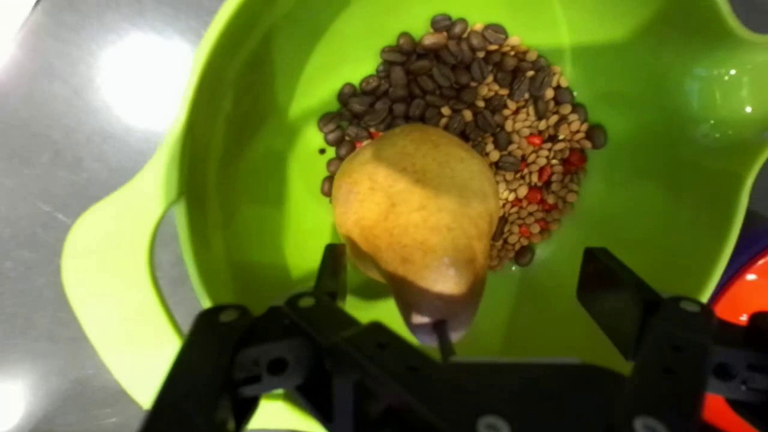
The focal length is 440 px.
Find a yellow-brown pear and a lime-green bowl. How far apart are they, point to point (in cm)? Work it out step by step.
Yellow-brown pear: pixel (417, 198), depth ~ 15.1 cm
Lime-green bowl: pixel (239, 150), depth ~ 16.6 cm
Gap across the image ~ 6.8 cm
Depth gap = 16.6 - 15.1 = 1.5 cm
Distance = sqrt(gap across the image**2 + depth gap**2) = sqrt(6.8**2 + 1.5**2) = 7.0 cm
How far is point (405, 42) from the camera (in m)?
0.187
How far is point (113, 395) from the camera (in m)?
0.232
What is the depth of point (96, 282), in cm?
13.3
